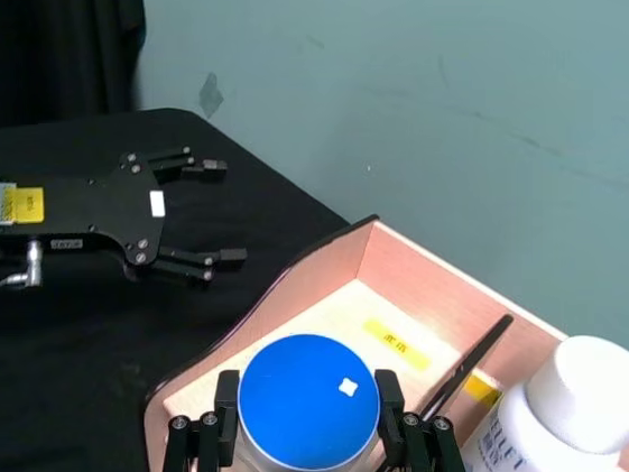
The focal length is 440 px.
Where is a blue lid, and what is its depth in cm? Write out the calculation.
Location: (307, 398)
Opposite edges: (239, 402), (378, 402)
Size in the image = 378 - 239 = 139 px
Actual size: about 4.8 cm
Distance = focal length * actual size / size in the image = 440 * 4.8 / 139 = 15.2 cm
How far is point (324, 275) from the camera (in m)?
0.301
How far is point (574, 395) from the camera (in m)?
0.148
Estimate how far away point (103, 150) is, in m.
0.623
